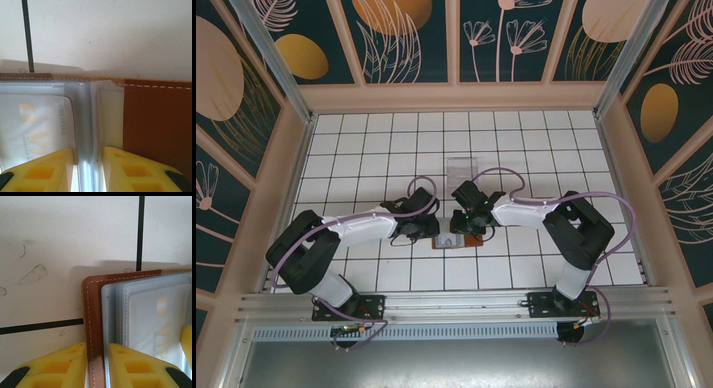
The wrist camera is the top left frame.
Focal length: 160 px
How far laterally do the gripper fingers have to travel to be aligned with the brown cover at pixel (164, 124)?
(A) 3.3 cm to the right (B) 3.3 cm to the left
(A) 3.3 cm to the right
